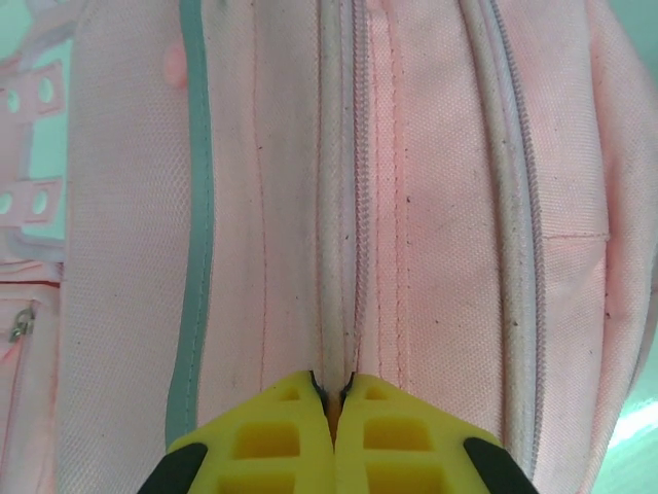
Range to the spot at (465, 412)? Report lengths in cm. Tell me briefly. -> From where the picture was taken, the spot at (465, 412) is about 11.1 centimeters away.
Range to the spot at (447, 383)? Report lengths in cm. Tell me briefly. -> From where the picture was taken, the spot at (447, 383) is about 11.1 centimeters away.
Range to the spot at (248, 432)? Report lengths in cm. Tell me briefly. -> From where the picture was taken, the spot at (248, 432) is about 6.8 centimeters away.
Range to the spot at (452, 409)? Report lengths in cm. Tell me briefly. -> From where the picture was taken, the spot at (452, 409) is about 11.1 centimeters away.
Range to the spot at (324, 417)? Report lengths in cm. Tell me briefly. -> From where the picture was taken, the spot at (324, 417) is about 7.0 centimeters away.
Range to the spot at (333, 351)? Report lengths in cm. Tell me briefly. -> From where the picture was taken, the spot at (333, 351) is about 8.5 centimeters away.
